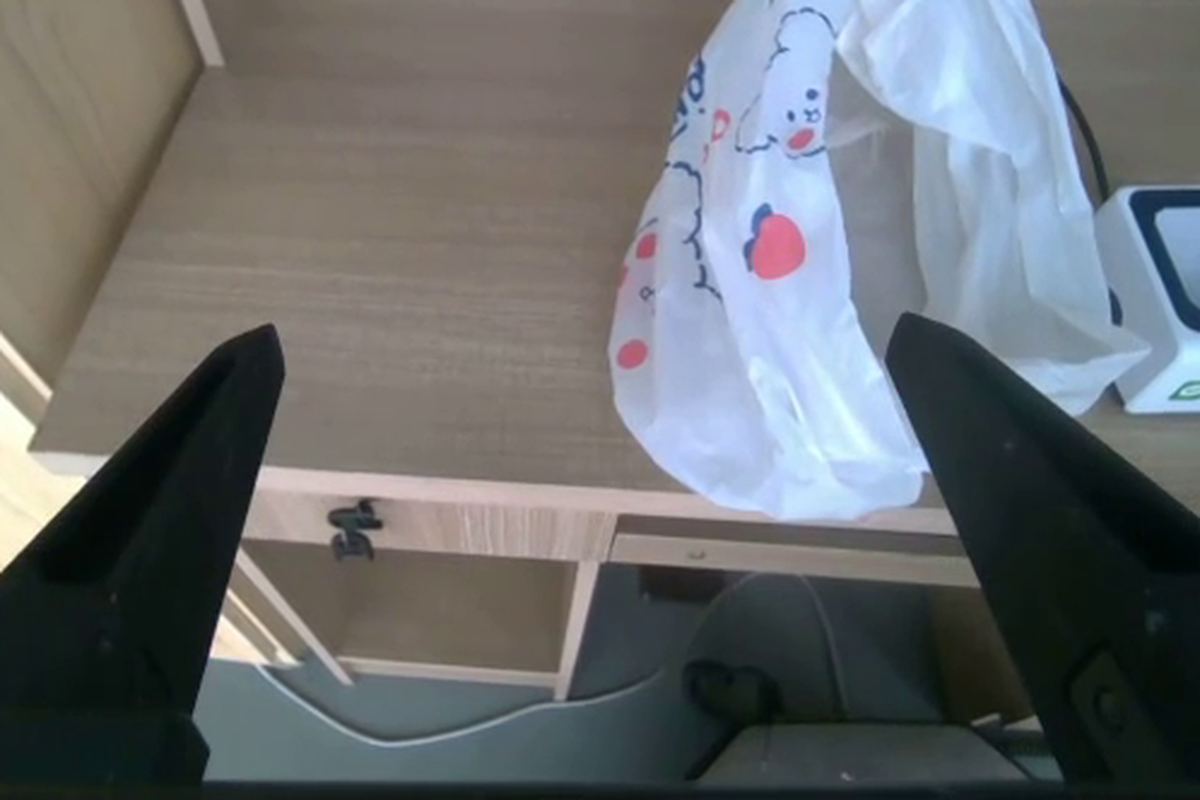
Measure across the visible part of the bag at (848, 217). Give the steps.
Real size ≈ 24.1 cm
Edges: (620, 291), (1070, 146)
Apparent size = √((1070 - 620)² + (291 - 146)²) = 473 px
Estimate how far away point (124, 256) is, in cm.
48.4
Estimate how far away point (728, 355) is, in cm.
35.5
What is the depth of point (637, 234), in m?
0.444
